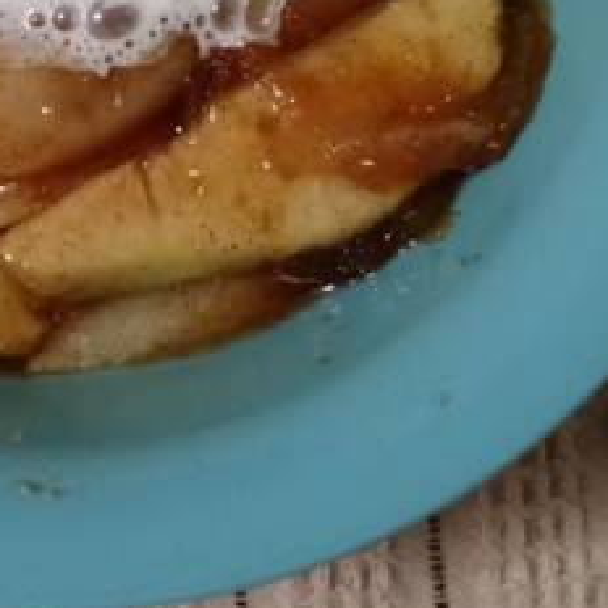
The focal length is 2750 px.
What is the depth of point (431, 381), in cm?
26.0
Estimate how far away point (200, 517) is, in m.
0.26
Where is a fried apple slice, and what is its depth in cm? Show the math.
Location: (284, 155)
Edge pixels: (32, 292), (499, 35)
Size in pixels = sqrt((499 - 32)^2 + (292 - 35)^2) = 533 px
Real size: about 5.3 cm
Distance from the camera = focal length * real size / size in pixels = 2750 * 5.3 / 533 = 27.3 cm
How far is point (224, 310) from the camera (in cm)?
27.7
